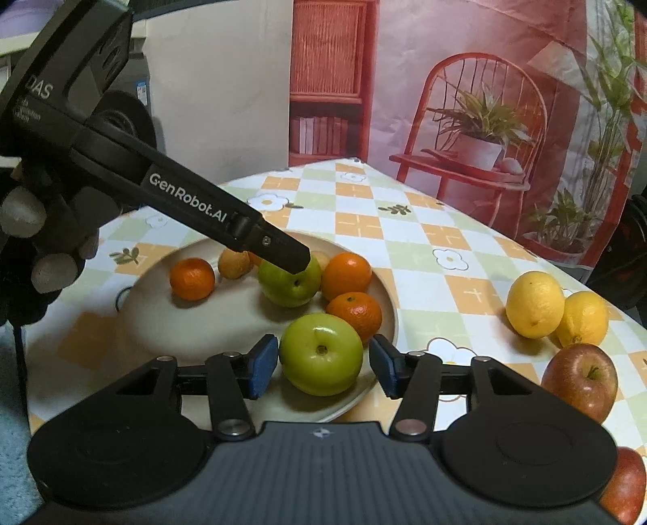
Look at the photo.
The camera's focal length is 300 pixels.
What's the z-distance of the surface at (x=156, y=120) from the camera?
I'd say 39.4 inches.
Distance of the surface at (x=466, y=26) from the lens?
Approximately 20.3 inches.
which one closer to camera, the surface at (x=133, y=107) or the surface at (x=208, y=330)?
The surface at (x=208, y=330) is nearer.
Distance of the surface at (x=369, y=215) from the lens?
Its depth is about 14.8 inches.
